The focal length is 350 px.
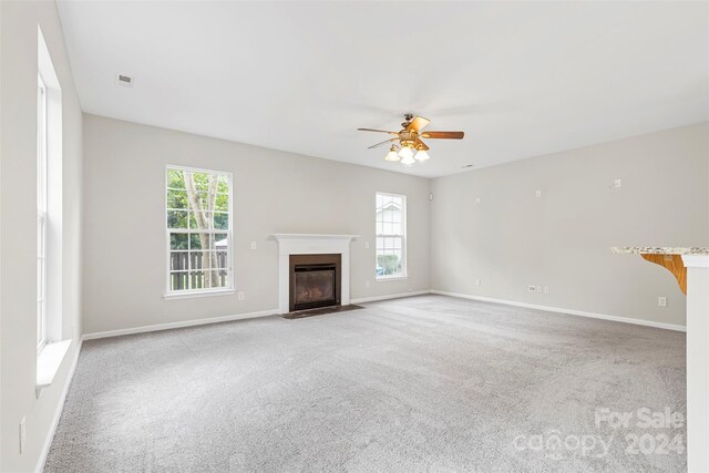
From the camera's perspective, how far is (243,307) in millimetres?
5418

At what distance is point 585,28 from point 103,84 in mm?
4250

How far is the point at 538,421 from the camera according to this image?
2.29 meters

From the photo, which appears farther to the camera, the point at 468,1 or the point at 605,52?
the point at 605,52

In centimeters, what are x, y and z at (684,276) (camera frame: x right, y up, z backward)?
(154, -19, -165)

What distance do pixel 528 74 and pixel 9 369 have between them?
398 centimetres

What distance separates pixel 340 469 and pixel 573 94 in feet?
13.0

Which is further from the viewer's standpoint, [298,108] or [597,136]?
[597,136]

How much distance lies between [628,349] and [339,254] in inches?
169

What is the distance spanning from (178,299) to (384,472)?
400 centimetres

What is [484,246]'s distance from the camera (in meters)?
7.04

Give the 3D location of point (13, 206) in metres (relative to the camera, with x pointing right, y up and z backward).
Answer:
(-1.37, 0.12, -1.42)

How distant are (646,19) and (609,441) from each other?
279 cm

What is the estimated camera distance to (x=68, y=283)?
2.89 metres

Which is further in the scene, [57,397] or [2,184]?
[57,397]

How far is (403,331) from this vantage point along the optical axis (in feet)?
15.1

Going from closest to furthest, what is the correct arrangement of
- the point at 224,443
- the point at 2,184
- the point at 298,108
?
the point at 2,184 < the point at 224,443 < the point at 298,108

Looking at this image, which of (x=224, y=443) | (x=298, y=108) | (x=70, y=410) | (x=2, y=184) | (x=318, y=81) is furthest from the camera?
(x=298, y=108)

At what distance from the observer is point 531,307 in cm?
625

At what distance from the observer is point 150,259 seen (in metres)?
4.62

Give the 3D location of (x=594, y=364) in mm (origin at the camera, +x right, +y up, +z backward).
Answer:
(2286, -1225, -3354)

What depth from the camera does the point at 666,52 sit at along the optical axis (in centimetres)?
286

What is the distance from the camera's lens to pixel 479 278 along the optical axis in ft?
23.4
